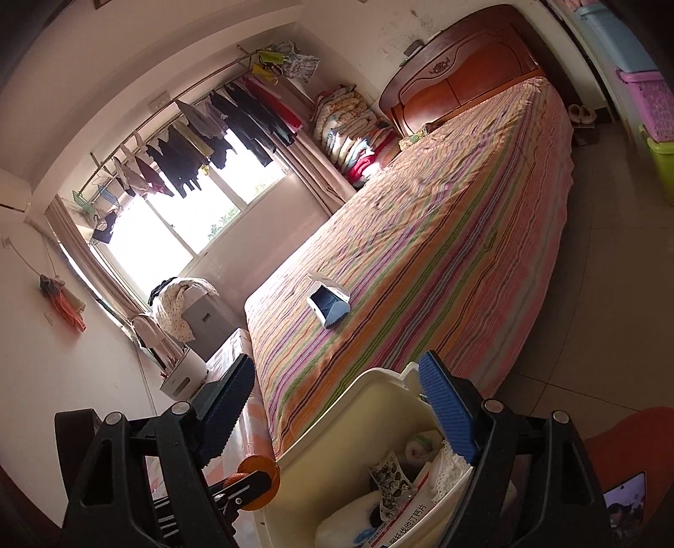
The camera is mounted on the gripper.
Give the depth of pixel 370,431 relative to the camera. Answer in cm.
around 25.8cm
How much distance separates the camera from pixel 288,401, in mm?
around 344mm
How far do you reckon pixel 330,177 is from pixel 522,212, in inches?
around 98.1in
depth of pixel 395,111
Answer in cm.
around 198.6cm
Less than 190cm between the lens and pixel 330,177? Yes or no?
no
